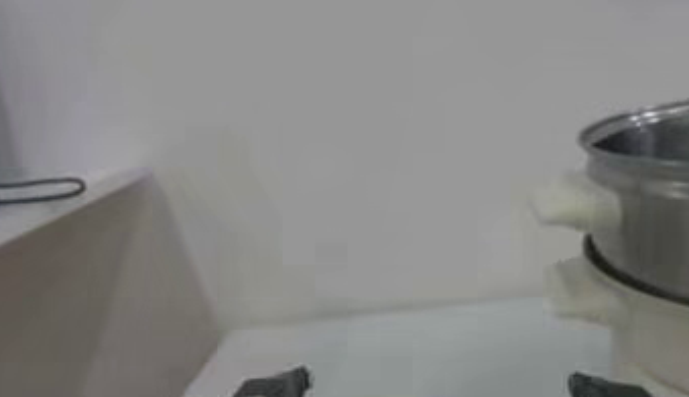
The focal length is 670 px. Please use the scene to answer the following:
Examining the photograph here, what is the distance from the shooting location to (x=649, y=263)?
348 millimetres

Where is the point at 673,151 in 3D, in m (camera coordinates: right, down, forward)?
(0.257, -0.037, 0.498)

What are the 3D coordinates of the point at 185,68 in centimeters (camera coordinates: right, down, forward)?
(-17.5, -14.4, 77.3)

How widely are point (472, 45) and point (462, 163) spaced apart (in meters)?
0.127

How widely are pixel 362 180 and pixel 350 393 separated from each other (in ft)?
0.816

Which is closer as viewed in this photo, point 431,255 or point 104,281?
point 431,255

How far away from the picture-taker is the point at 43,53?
0.803 meters

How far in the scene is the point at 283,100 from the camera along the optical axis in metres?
0.758

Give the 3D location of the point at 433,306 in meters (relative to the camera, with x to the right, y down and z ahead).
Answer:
(0.103, 0.123, 0.755)

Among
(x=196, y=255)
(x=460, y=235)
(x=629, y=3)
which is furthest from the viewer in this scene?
(x=196, y=255)

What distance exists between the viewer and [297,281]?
791 millimetres

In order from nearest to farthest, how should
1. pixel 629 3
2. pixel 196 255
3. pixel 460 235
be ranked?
pixel 629 3
pixel 460 235
pixel 196 255

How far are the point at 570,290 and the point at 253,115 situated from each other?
0.455 m

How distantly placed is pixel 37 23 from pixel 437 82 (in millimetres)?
458

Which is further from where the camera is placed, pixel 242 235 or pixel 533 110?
pixel 242 235

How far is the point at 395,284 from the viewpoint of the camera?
0.769 m

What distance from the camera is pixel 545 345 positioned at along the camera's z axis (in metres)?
0.619

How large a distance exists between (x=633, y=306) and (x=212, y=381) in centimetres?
45.3

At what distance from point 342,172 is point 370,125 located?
6.2cm

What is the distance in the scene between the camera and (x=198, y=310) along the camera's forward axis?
2.693ft

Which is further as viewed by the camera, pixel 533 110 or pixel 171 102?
pixel 171 102

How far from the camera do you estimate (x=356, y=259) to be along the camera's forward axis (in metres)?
0.773

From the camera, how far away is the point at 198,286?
2.675 ft
